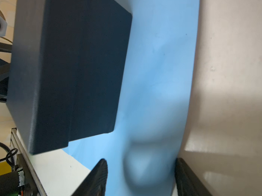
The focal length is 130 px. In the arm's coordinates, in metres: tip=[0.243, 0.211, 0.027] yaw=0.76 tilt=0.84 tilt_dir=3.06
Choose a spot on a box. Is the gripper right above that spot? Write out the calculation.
Box: at (75, 63)
Going straight down, the gripper lands at: (140, 165)
Offset right in the picture ≈ -0.033 m
Offset up in the picture ≈ 0.071 m
Picture right, in the arm's axes = (cos(yaw), sin(yaw)) = (cos(0.76), sin(0.76)) = (0.725, 0.689)
Picture up, in the arm's axes = (-sin(yaw), cos(yaw)) = (-0.689, 0.725)
Move = offset right * picture right + offset up * picture up = -0.033 * (0.725, 0.689) + 0.071 * (-0.689, 0.725) = (-0.073, 0.029) m
New position = tip + move = (0.243, 0.211) + (-0.073, 0.029) = (0.170, 0.240) m
Length of the move = sqrt((-0.073)^2 + 0.029^2) = 0.079 m
Lined up (within 0.02 m)? 0.079 >= 0.02, so no
